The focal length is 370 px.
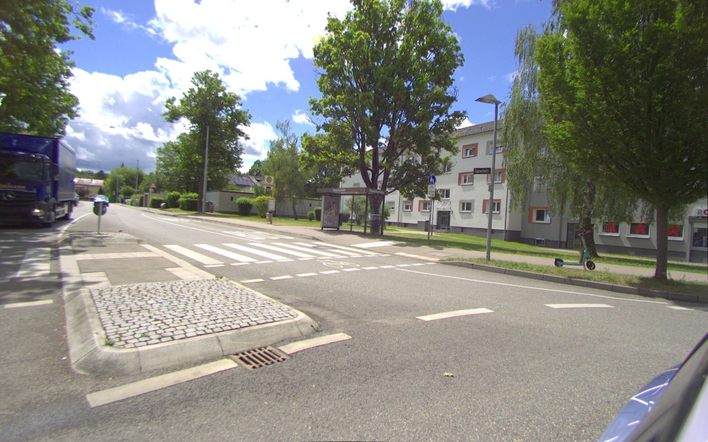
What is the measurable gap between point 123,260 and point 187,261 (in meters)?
1.38

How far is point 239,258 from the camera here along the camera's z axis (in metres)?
10.0

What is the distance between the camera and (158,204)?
61.9m

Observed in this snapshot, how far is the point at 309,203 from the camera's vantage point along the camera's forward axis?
187 feet

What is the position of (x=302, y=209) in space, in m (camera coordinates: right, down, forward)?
(-7.19, -1.12, 56.37)

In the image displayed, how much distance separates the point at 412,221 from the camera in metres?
44.8

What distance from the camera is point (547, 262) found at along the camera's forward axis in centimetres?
1243

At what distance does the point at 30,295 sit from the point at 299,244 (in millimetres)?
9028

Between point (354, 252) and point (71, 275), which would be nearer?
point (71, 275)

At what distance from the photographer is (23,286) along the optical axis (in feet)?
20.1

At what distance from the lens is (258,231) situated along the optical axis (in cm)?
1925

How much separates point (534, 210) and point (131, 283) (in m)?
33.8

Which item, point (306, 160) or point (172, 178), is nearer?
point (306, 160)

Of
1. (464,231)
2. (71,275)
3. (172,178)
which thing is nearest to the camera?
(71,275)

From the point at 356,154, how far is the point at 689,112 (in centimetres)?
1796

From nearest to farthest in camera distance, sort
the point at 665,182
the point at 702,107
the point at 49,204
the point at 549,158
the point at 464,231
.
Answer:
the point at 702,107, the point at 665,182, the point at 49,204, the point at 549,158, the point at 464,231

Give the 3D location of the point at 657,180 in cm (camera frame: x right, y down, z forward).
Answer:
(751, -85, 892)

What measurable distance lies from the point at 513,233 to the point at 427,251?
22463 mm

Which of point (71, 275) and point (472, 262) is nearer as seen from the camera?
point (71, 275)

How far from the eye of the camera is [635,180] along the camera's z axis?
922 centimetres

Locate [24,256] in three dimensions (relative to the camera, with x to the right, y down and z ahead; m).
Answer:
(-7.86, 0.92, 8.87)

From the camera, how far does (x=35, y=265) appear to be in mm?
7913

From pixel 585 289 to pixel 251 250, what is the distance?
9.15 meters
